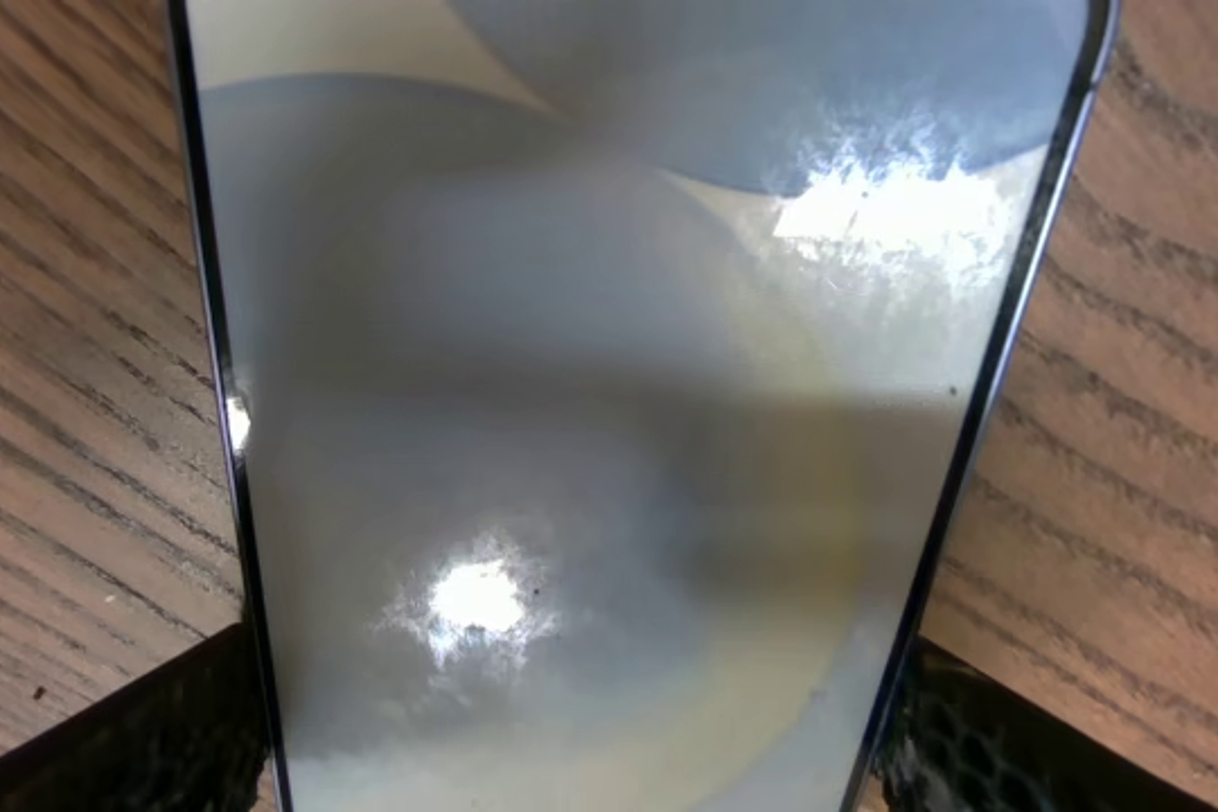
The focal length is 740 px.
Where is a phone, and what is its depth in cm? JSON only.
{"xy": [621, 237], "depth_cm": 7.1}
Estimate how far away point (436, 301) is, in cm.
7.4
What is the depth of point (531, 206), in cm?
7.0
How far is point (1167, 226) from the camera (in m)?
0.07
